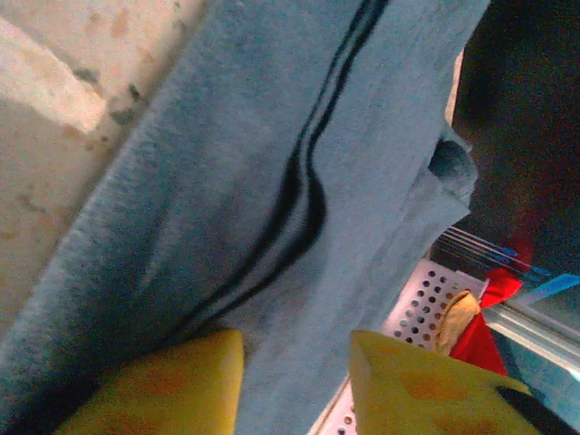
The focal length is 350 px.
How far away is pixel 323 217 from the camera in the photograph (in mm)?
102

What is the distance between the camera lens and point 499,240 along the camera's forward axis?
0.378 m

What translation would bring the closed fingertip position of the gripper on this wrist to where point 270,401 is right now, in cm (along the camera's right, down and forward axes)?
(-0.9, 4.2, 5.2)

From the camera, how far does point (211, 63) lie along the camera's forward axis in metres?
0.054

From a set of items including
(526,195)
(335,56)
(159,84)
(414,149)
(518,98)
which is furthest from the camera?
(526,195)

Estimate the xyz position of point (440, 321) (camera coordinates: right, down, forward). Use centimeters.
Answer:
(17.7, 12.2, 41.1)

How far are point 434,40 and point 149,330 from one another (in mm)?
112

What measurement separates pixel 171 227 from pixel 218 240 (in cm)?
1.4

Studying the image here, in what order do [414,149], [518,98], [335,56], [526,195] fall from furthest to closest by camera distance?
[526,195] → [518,98] → [414,149] → [335,56]

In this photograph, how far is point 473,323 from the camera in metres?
0.412

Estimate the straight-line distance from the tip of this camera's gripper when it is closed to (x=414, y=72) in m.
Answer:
0.088

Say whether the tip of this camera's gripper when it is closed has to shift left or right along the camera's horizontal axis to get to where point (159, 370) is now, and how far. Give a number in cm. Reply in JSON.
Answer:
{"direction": "left", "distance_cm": 2.7}

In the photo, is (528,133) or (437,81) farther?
(528,133)

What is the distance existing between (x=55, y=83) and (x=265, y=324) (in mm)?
85

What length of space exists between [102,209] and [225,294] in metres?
0.040

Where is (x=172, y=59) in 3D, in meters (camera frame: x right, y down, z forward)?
(-0.017, -0.023, 0.051)

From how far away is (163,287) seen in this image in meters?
0.069

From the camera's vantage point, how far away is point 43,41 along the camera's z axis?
0.125 feet

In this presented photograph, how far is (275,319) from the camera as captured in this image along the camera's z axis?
0.362 feet

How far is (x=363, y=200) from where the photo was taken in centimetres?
12.1

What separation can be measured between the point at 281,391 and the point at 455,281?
350 millimetres

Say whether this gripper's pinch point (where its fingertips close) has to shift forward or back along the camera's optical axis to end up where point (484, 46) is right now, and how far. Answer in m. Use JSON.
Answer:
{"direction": "forward", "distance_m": 0.081}

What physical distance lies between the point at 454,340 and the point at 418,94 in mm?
368

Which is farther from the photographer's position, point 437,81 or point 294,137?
point 437,81

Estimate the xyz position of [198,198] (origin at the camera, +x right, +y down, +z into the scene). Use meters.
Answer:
(-0.017, -0.004, 0.066)

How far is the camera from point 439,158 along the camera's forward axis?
0.187 meters

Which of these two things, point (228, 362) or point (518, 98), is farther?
point (518, 98)
